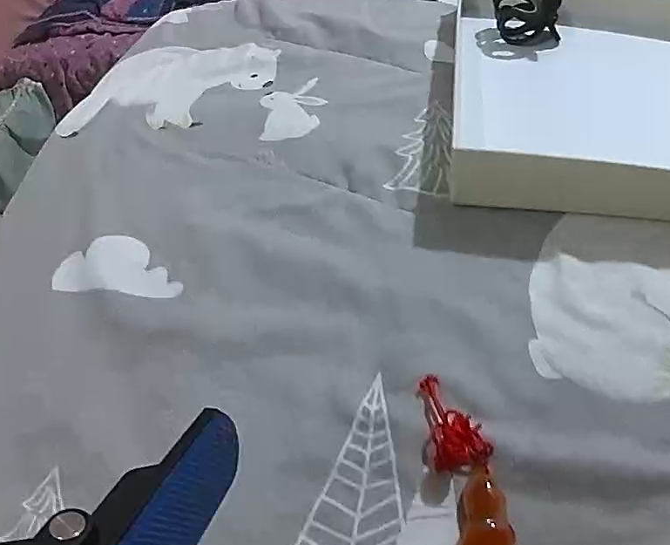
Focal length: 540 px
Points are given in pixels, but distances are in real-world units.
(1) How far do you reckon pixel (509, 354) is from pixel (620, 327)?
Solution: Approximately 51 mm
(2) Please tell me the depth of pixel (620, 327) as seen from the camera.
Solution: Approximately 198 mm
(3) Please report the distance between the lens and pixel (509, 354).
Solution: Approximately 199 mm
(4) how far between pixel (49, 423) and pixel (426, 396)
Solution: Approximately 160 mm
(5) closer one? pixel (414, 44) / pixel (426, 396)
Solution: Pixel (426, 396)
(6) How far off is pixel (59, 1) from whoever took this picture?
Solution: Approximately 1197 mm
